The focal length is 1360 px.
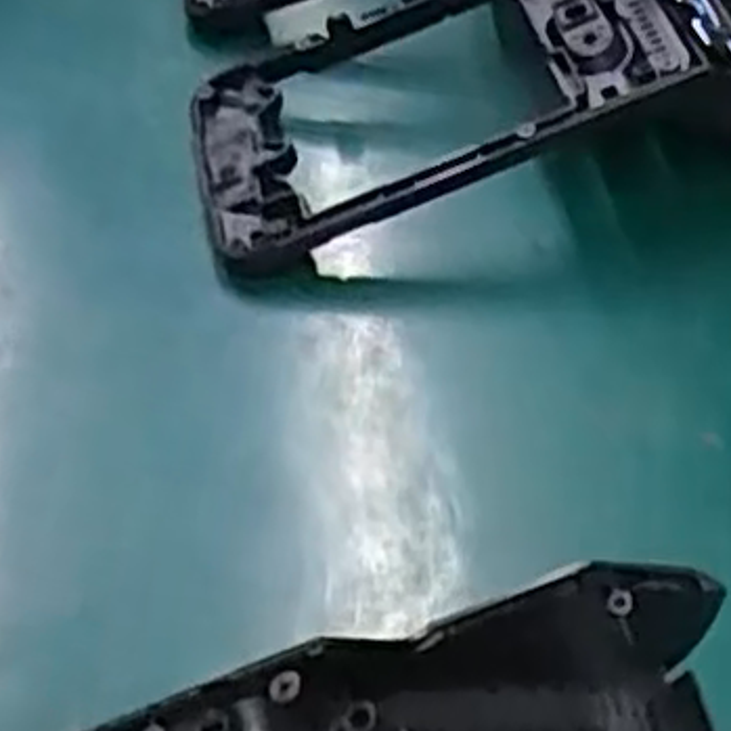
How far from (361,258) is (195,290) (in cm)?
4.0

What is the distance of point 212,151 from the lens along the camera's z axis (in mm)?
351

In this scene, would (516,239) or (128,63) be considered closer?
(516,239)

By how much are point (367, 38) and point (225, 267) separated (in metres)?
0.08

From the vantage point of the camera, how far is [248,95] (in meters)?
0.37

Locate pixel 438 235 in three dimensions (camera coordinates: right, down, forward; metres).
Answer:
(0.018, -0.031, 0.327)

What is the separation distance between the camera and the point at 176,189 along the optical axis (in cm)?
35.1

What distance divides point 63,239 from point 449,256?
9.5cm

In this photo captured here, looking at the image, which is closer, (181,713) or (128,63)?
(181,713)

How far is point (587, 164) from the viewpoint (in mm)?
322

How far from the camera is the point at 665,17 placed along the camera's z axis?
34.3 cm

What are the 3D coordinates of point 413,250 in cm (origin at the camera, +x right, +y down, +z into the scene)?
(1.2, -2.8, 32.9)

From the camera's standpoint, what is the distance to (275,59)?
374mm

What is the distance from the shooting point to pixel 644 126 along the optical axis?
12.52 inches

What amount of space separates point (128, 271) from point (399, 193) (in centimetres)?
6.7

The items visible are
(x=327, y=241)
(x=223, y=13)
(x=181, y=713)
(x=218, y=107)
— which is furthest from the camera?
(x=223, y=13)

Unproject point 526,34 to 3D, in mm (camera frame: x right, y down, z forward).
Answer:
(42, -87, 351)

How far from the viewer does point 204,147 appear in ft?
1.16

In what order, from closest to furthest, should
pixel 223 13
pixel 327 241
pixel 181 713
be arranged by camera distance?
pixel 181 713 < pixel 327 241 < pixel 223 13

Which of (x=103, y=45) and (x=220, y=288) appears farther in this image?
(x=103, y=45)

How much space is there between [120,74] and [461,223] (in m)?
0.12

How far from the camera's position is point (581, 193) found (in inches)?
12.85

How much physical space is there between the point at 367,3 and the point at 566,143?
0.08 m
